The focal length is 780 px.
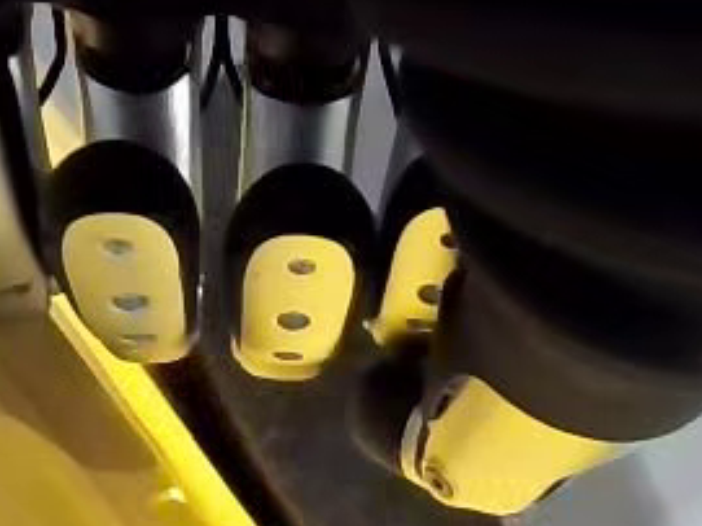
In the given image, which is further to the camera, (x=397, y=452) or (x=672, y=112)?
(x=397, y=452)

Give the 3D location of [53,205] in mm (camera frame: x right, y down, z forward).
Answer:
(-37, -7, 98)

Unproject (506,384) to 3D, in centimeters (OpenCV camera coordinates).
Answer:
(1.6, 1.3, 8.3)

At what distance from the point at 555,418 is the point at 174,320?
0.181 ft

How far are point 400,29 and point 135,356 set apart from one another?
71mm

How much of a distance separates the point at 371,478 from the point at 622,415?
0.292ft

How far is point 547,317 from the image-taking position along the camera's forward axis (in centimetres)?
6.9

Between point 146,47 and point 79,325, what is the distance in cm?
4.0

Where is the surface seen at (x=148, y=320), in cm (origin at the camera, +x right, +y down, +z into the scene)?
(-2.8, 0.8, 10.8)

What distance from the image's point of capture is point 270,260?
0.326 ft

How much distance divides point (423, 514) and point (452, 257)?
0.285 ft

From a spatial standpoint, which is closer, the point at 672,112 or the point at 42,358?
the point at 672,112

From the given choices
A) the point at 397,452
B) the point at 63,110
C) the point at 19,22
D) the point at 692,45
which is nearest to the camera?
the point at 692,45

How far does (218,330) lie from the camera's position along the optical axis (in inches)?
5.91

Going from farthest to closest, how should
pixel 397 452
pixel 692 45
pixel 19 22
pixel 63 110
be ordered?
1. pixel 63 110
2. pixel 397 452
3. pixel 19 22
4. pixel 692 45

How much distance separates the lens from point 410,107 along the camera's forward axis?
0.227 feet

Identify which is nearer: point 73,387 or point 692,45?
point 692,45

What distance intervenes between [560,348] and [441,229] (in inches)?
1.02

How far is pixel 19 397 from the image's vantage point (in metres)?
0.097

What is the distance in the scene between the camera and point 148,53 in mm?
100

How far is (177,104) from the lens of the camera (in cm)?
10.8

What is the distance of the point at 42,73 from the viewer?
0.439ft

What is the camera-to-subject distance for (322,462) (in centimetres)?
15.7
